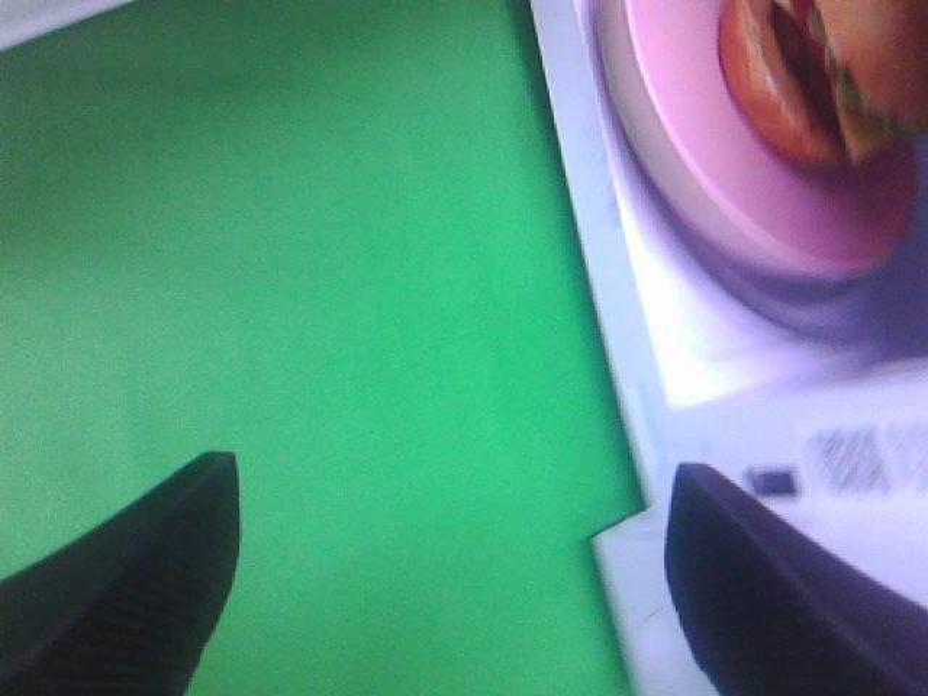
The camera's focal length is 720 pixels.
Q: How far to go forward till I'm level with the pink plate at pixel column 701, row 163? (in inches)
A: 7.6
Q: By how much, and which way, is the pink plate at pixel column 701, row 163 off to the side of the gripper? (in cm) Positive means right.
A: 9.9
